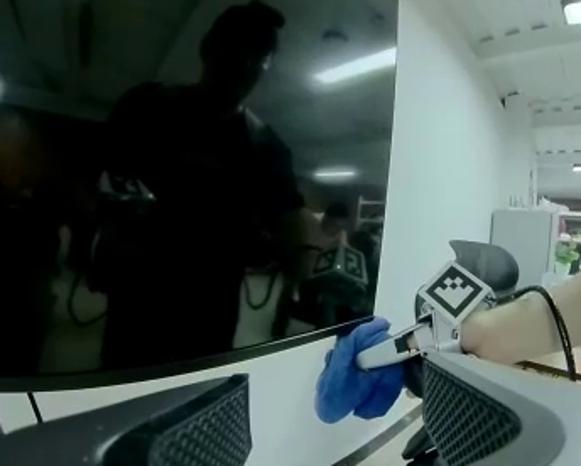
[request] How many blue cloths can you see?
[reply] There is one blue cloth.
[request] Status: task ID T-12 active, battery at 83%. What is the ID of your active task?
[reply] T-12
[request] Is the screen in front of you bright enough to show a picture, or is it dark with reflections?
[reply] Dark with reflections
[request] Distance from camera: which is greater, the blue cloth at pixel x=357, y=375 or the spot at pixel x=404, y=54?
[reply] The spot at pixel x=404, y=54.
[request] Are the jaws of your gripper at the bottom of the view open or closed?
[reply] Open
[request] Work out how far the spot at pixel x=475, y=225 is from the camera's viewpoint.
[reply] 154.8 cm.
